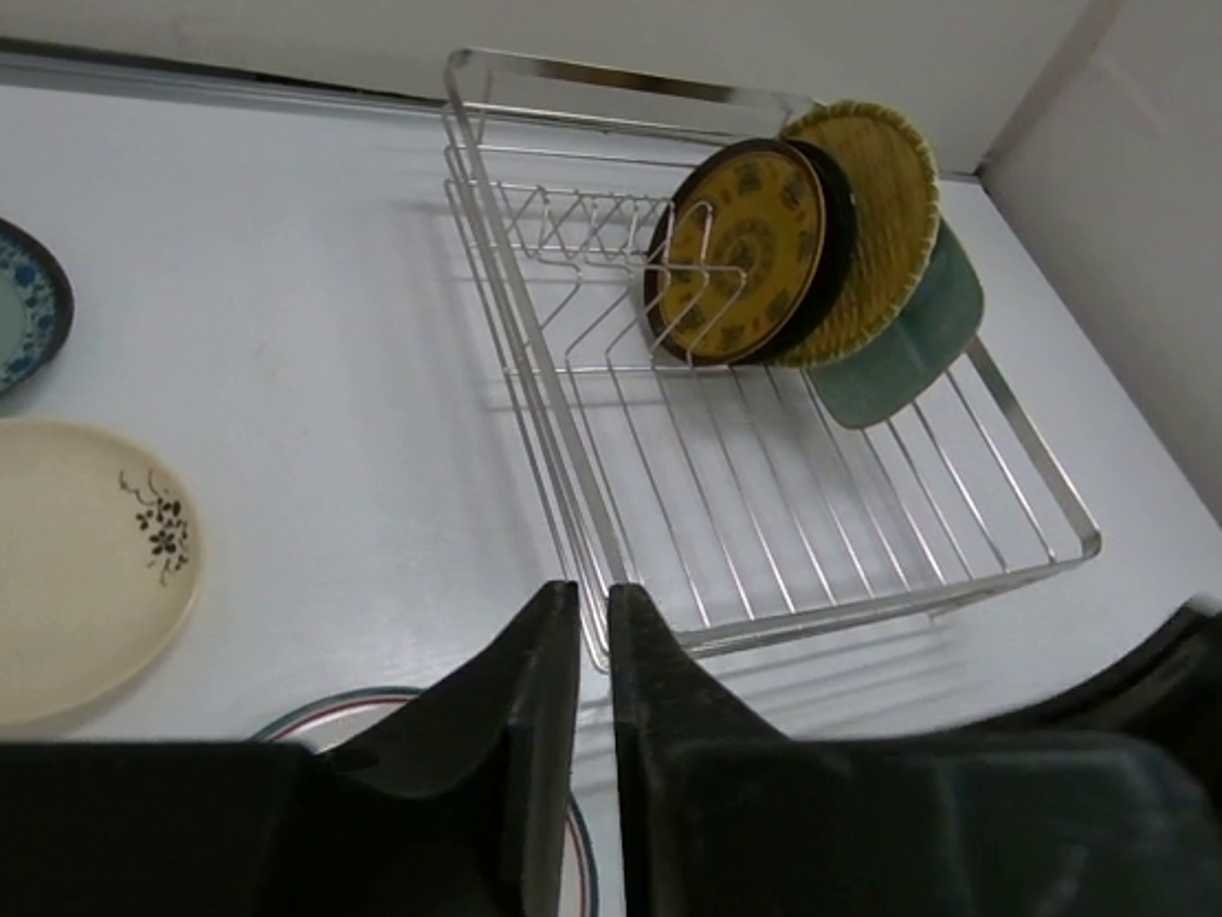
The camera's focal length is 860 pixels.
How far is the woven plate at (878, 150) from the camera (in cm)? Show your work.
True span ≈ 16.0 cm
Opposite edges: (854, 350), (861, 104)
Span in the image = sqrt((861 - 854)^2 + (350 - 104)^2) = 246 px
Depth = focal length * true span / span in the image = 860 * 16.0 / 246 = 55.9 cm
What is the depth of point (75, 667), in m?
0.368
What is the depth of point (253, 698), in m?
0.390
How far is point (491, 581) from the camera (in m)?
0.464
